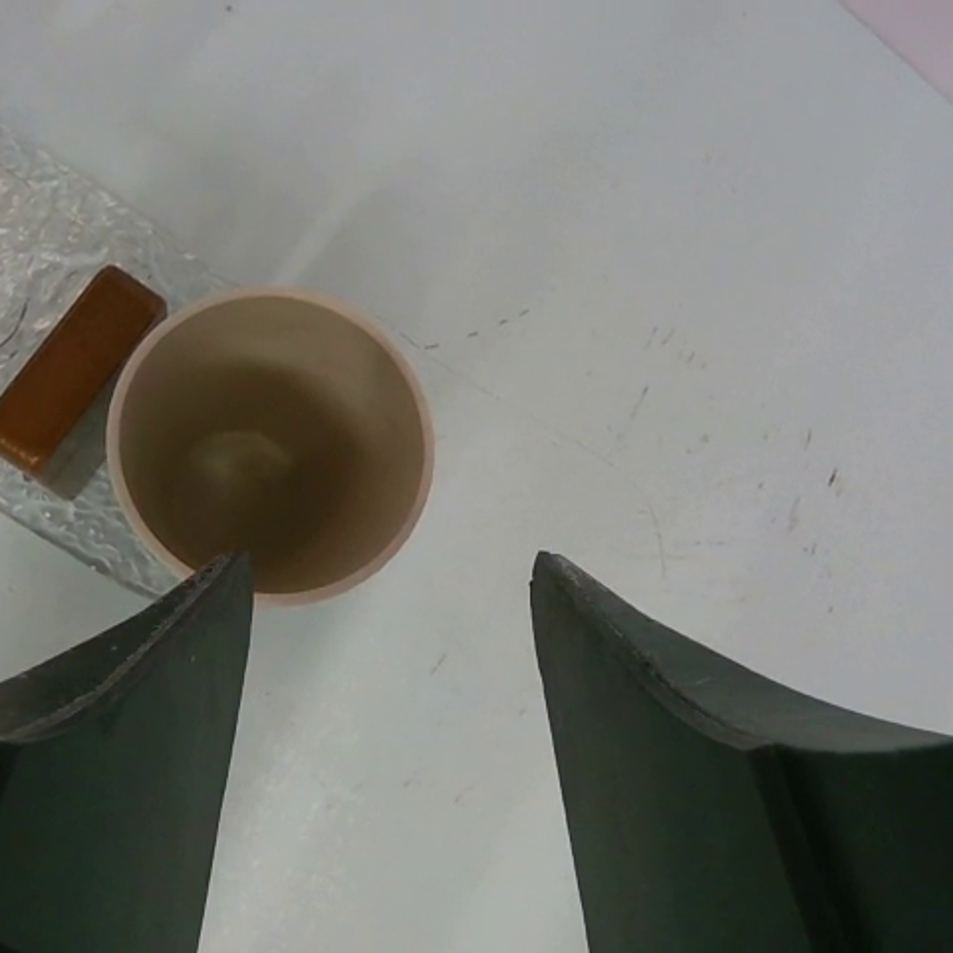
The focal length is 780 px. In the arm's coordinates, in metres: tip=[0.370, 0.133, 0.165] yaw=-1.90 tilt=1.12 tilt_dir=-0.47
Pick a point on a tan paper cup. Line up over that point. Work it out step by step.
Tan paper cup: pixel (272, 441)
Spot straight below the gripper: (352, 583)
Gap right in the image ≈ -0.009 m
Gap up in the image ≈ 0.059 m
Image right, in the arm's axes = (cos(yaw), sin(yaw)) = (cos(-1.90), sin(-1.90)) = (-0.323, -0.946)
Image up, in the arm's axes = (-sin(yaw), cos(yaw)) = (0.946, -0.323)
Move = gap right × image right + gap up × image up = -0.009 × (-0.323, -0.946) + 0.059 × (0.946, -0.323) = (0.059, -0.011) m
Goal = tip + move = (0.370, 0.133) + (0.059, -0.011) = (0.429, 0.122) m
Distance to move = √(0.059² + (-0.011)²) = 0.060 m
Lined up already (within 0.02 m)? 0.060 ≥ 0.02, so no
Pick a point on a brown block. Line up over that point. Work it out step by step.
Brown block: pixel (72, 378)
Spot straight below the gripper: (352, 583)
Gap right in the image ≈ -0.070 m
Gap up in the image ≈ 0.055 m
Image right, in the arm's axes = (cos(yaw), sin(yaw)) = (cos(-1.90), sin(-1.90)) = (-0.323, -0.946)
Image up, in the arm's axes = (-sin(yaw), cos(yaw)) = (0.946, -0.323)
Move = gap right × image right + gap up × image up = -0.070 × (-0.323, -0.946) + 0.055 × (0.946, -0.323) = (0.075, 0.048) m
Goal = tip + move = (0.370, 0.133) + (0.075, 0.048) = (0.445, 0.181) m
Distance to move = √(0.075² + 0.048²) = 0.089 m
Lined up already (within 0.02 m)? 0.089 ≥ 0.02, so no
